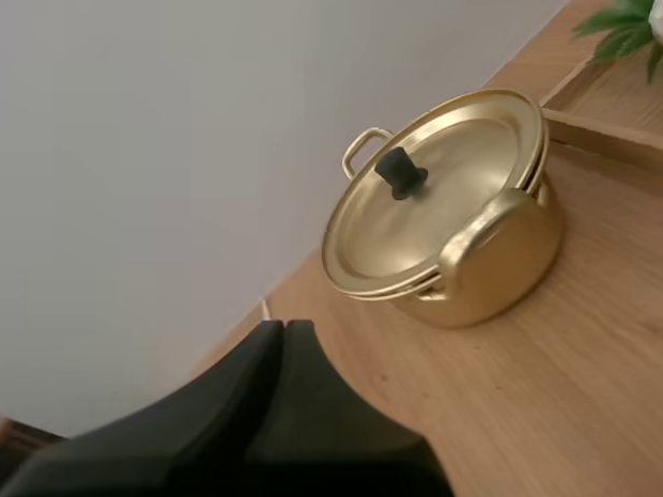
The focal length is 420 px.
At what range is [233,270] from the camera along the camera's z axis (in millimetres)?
505

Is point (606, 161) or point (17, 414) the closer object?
point (606, 161)

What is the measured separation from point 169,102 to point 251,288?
9.16 inches

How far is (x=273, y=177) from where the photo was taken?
463 mm

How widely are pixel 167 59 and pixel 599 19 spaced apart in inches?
13.86

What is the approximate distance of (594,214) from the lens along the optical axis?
252 mm

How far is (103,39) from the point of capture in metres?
0.371

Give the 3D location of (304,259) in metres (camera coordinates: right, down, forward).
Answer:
(-0.034, 0.013, 0.517)

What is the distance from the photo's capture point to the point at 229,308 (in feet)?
1.731

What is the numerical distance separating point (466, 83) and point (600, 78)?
0.550ft

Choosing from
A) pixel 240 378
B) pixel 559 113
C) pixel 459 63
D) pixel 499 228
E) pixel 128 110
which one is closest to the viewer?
pixel 240 378

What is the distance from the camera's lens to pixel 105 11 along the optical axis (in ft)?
1.187

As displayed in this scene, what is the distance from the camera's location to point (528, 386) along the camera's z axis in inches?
8.45

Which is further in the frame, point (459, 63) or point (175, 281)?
point (175, 281)

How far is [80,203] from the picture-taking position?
0.432 m

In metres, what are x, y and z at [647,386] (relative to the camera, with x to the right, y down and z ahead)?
(0.137, 0.060, 0.177)

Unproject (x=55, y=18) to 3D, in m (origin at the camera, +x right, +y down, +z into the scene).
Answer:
(-0.239, -0.199, 0.357)

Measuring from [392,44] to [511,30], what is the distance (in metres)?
0.135

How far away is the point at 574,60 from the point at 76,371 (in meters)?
0.649

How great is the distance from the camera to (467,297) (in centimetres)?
22.5

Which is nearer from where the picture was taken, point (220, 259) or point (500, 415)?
point (500, 415)

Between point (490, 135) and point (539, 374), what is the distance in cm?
14.2

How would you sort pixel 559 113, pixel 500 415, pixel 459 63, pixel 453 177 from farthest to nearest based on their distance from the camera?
1. pixel 459 63
2. pixel 559 113
3. pixel 453 177
4. pixel 500 415
